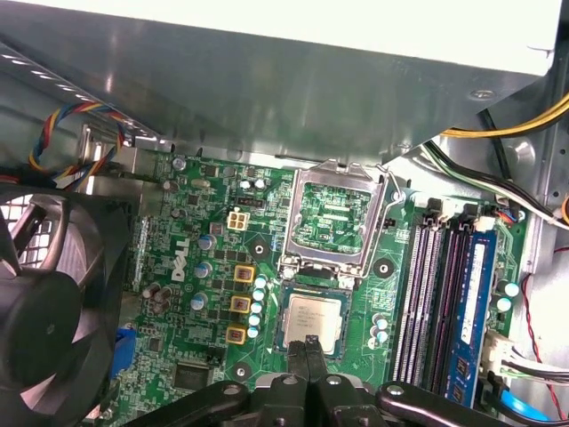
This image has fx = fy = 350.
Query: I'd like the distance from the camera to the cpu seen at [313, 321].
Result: 20.5 cm
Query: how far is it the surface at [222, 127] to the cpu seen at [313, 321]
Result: 12.0 cm
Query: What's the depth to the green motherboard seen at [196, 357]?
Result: 21.3 cm
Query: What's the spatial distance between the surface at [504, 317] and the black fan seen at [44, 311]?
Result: 23.0 cm
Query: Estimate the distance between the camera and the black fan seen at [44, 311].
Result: 11.4 cm
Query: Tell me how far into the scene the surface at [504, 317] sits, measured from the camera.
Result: 20.6 cm
